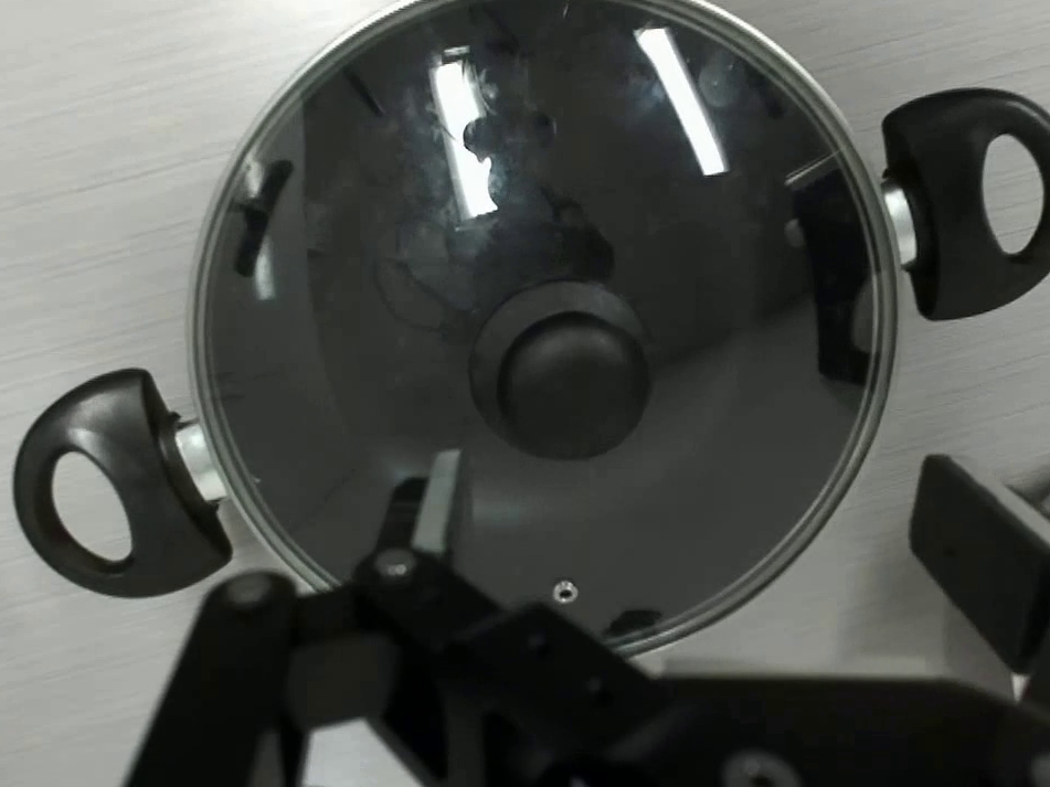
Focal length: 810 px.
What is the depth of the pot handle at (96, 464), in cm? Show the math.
Physical size: about 8.0 cm
Edges: (67, 393), (150, 595)
Size in pixels = sqrt((150 - 67)^2 + (595 - 393)^2) = 218 px
Depth = focal length * physical size / size in pixels = 810 * 8.0 / 218 = 29.7 cm
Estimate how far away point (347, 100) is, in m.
0.27
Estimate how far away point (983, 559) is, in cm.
13.7
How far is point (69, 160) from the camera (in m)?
0.37
